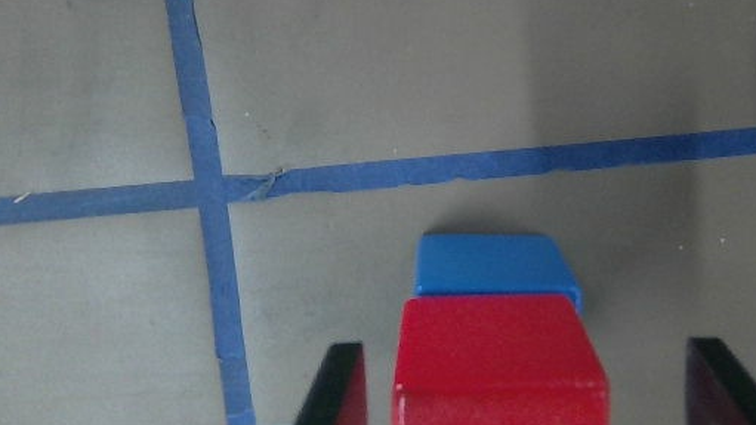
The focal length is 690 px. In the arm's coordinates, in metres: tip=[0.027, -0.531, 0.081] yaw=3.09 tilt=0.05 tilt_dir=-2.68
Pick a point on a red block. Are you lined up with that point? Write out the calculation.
Red block: pixel (500, 381)
Going straight down, the gripper lands at: (522, 369)
Error right in the picture ≈ -0.006 m
Error up in the picture ≈ -0.001 m
Picture right, in the arm's axes = (cos(yaw), sin(yaw)) = (cos(3.09), sin(3.09)) = (-0.999, 0.052)
Picture up, in the arm's axes = (-sin(yaw), cos(yaw)) = (-0.052, -0.999)
Move = error right × picture right + error up × picture up = -0.006 × (-0.999, 0.052) + (-0.001) × (-0.052, -0.999) = (0.006, 0.001) m
Goal = tip + move = (0.027, -0.531) + (0.006, 0.001) = (0.033, -0.530) m
Length of the move = √(0.006² + 0.001²) = 0.006 m
Lined up (within 0.02 m)? 0.006 < 0.02, so yes
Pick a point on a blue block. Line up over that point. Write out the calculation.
Blue block: pixel (454, 262)
Going straight down, the gripper lands at: (522, 369)
Error right in the picture ≈ -0.015 m
Error up in the picture ≈ 0.007 m
Picture right, in the arm's axes = (cos(yaw), sin(yaw)) = (cos(3.09), sin(3.09)) = (-0.999, 0.052)
Picture up, in the arm's axes = (-sin(yaw), cos(yaw)) = (-0.052, -0.999)
Move = error right × picture right + error up × picture up = -0.015 × (-0.999, 0.052) + 0.007 × (-0.052, -0.999) = (0.015, -0.008) m
Goal = tip + move = (0.027, -0.531) + (0.015, -0.008) = (0.042, -0.539) m
Length of the move = √(0.015² + (-0.008)²) = 0.017 m
Lined up to begin with (within 0.02 m)? 0.017 < 0.02, so yes
